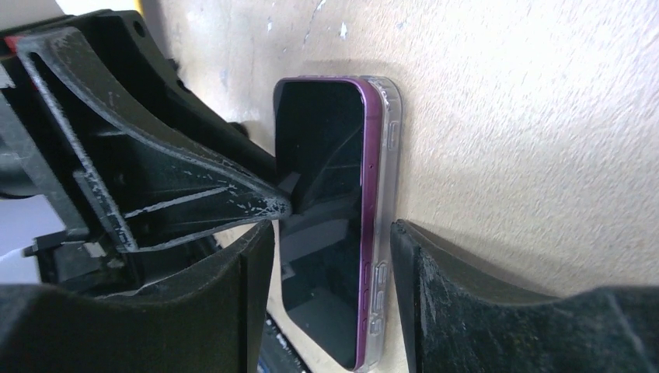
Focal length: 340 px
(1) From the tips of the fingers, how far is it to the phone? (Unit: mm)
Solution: 49 millimetres
